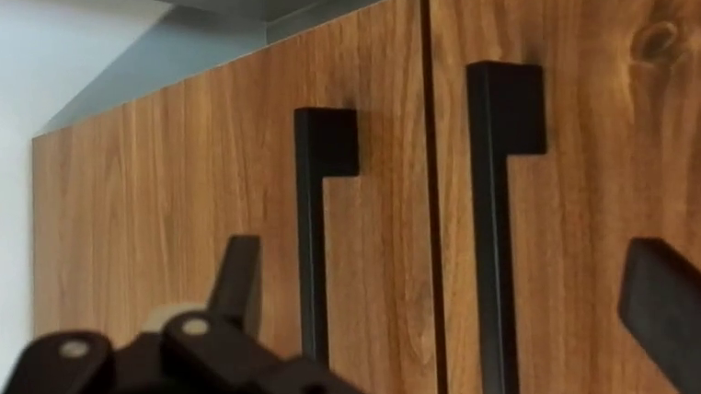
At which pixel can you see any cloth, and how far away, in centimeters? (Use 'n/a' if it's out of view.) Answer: n/a
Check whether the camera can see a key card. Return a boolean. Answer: false
how far away is the surface at (141,174) from the camera in this shot
[centimeters] Digits only. Answer: 53
How much farther from the camera is the surface at (286,176) than the long black handle at (312,245)? [centimeters] Digits only. (Use 'n/a' if it's out of view.) Answer: 7
camera to the surface at (397,175) distance pls
[centimeters] Digits only. Answer: 32
